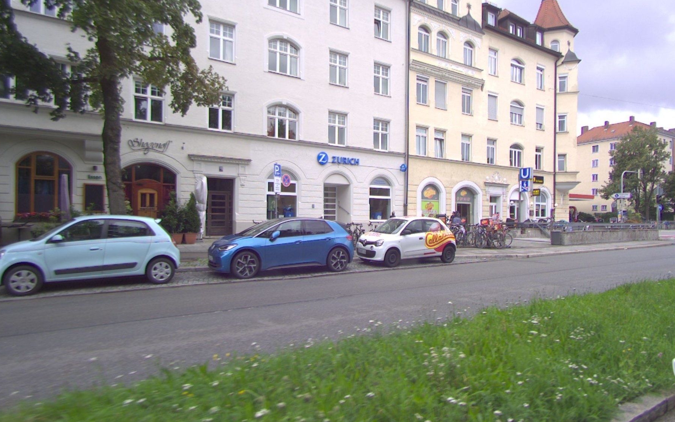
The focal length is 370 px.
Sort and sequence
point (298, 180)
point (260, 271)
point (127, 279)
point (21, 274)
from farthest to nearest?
point (298, 180), point (260, 271), point (127, 279), point (21, 274)

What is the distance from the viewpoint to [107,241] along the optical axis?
799cm

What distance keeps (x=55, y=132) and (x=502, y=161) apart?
97.4ft

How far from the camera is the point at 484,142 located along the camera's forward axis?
29.6 m

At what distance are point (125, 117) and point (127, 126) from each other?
373mm

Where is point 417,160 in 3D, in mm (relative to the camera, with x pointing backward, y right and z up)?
(-25774, 5531, 3394)

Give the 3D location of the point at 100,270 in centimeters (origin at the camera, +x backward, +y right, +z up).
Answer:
(-792, -514, -123)

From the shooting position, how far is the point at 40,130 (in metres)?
14.6

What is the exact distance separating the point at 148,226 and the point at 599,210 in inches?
3280

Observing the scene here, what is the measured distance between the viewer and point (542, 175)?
33.6 m

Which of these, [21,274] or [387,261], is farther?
[387,261]

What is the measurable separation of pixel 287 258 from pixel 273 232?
2.61 ft

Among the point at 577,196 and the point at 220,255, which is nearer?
the point at 220,255

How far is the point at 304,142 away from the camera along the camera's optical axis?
2115 cm

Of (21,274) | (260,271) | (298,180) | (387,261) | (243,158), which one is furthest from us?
(298,180)

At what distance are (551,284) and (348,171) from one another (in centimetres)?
1571

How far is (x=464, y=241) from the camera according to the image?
17.8 metres

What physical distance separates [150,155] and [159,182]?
4.11 feet

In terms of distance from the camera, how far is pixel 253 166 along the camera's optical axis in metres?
19.7

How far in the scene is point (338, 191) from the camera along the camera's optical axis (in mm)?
23757

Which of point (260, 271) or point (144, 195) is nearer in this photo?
point (260, 271)

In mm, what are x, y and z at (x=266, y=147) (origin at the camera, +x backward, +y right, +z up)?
(-20051, -3879, 3331)

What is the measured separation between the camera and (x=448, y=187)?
27.3 meters
